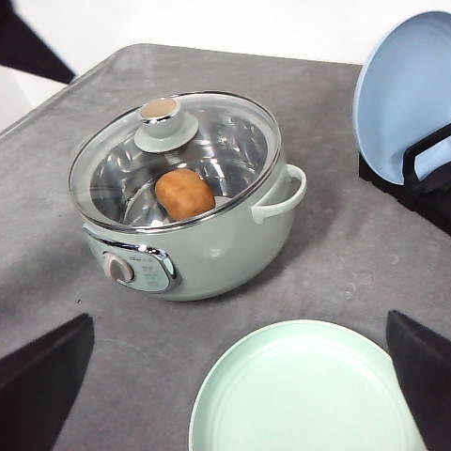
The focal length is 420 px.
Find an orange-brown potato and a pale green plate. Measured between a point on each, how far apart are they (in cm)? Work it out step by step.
Orange-brown potato: at (180, 190), depth ≈ 49.3 cm
Pale green plate: at (303, 384), depth ≈ 40.2 cm
Difference in the image plane ≈ 23.0 cm
Depth difference = 49.3 - 40.2 = 9.1 cm
Distance = sqrt(difference in the image plane^2 + depth difference^2) = sqrt(23.0^2 + 9.1^2) = 24.7 cm
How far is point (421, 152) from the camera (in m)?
0.511
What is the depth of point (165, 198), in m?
0.502
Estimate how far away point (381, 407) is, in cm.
37.5
